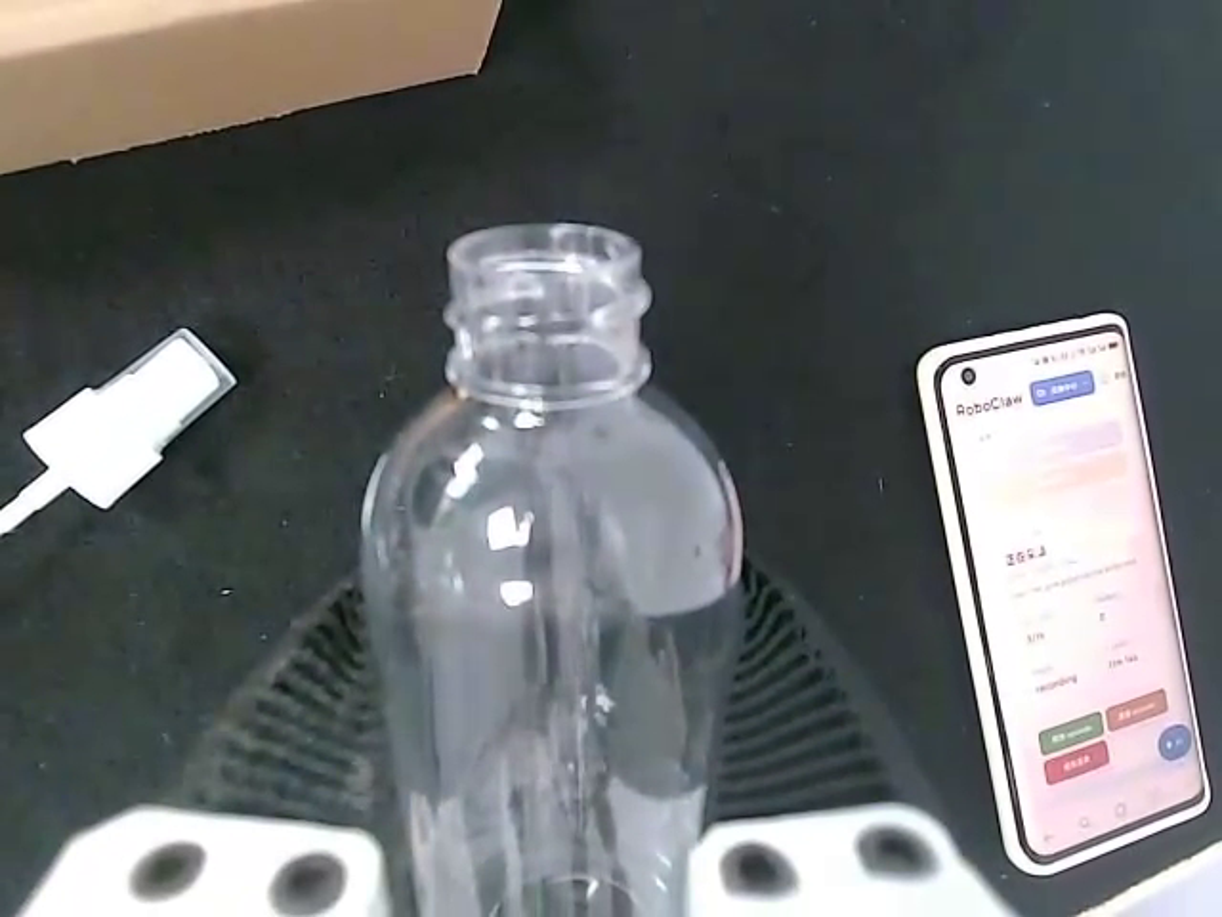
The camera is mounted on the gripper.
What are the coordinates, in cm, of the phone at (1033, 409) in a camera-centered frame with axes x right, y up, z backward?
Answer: (12.7, 1.5, -27.0)
